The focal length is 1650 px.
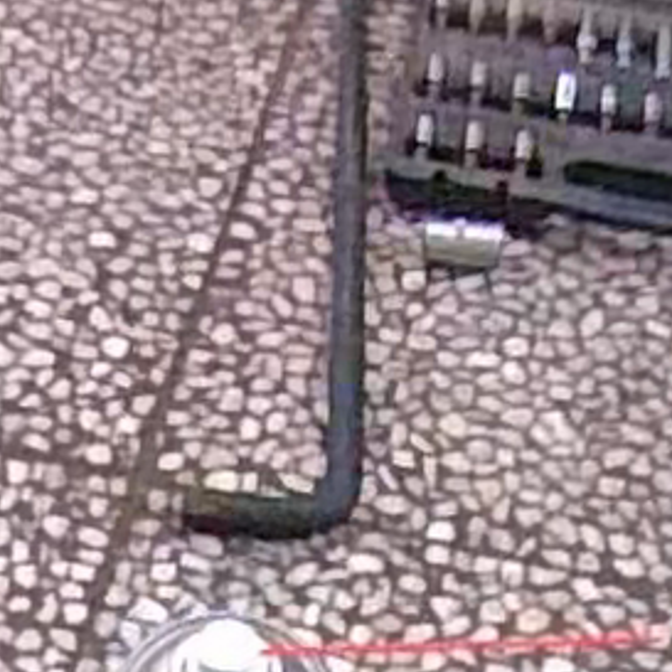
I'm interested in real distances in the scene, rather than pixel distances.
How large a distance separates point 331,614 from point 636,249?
0.279 meters

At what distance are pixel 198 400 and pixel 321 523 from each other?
0.303ft

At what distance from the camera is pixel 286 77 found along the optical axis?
0.937 meters

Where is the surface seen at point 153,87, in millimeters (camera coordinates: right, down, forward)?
(-101, -136, 924)

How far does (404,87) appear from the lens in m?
0.915

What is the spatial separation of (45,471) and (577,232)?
1.003 feet

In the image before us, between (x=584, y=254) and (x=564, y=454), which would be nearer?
(x=564, y=454)

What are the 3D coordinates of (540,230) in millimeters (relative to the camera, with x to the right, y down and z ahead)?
(104, -53, 852)

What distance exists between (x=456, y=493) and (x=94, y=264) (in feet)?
0.704

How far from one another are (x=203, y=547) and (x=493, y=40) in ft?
1.276

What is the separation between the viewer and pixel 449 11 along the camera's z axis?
3.195 ft

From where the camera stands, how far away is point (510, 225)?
0.851m

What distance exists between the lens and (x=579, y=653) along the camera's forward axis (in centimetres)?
68.2

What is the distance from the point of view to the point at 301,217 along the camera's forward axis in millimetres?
857

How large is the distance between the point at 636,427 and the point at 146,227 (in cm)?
26.4

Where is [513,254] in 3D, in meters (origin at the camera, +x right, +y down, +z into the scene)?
(0.089, -0.040, 0.842)

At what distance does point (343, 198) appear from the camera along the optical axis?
864mm

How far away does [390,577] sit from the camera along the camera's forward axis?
2.307 ft

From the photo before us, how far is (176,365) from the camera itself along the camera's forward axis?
0.776 meters
